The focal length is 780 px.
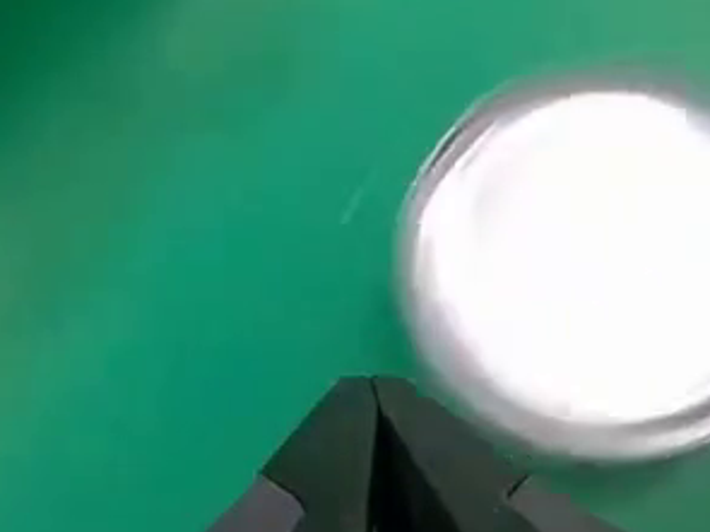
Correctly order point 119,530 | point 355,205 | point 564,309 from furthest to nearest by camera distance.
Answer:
point 355,205, point 119,530, point 564,309

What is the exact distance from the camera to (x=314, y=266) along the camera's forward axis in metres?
0.204

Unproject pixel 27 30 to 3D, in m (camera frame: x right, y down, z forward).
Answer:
(-0.102, -0.073, 0.237)

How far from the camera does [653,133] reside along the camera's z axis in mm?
174

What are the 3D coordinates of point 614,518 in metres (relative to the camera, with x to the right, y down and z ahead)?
(0.058, 0.057, 0.179)

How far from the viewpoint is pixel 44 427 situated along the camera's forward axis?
0.640 ft

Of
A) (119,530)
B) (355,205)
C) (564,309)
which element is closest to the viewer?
(564,309)

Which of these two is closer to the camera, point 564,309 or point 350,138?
point 564,309

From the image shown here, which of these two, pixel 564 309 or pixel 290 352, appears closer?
pixel 564 309

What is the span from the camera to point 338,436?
0.083 metres

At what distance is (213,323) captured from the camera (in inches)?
7.91

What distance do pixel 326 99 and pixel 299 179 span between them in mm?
25

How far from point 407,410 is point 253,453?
107 mm

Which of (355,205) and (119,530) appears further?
(355,205)

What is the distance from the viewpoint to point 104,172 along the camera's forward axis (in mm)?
218

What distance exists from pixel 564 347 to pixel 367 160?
79 mm

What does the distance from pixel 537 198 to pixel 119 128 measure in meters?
0.122

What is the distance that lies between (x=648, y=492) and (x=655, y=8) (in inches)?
5.18

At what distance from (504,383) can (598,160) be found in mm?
53

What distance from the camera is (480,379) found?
6.53 inches

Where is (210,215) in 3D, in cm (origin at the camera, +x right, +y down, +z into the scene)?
(-4.0, -1.4, 21.1)

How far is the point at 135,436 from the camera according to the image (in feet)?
0.633

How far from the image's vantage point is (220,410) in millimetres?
193
